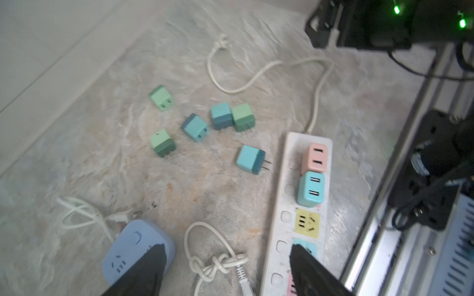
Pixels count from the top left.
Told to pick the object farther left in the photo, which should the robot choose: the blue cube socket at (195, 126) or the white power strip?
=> the blue cube socket
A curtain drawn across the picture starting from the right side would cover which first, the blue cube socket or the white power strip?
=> the white power strip
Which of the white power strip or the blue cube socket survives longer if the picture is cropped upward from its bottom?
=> the blue cube socket
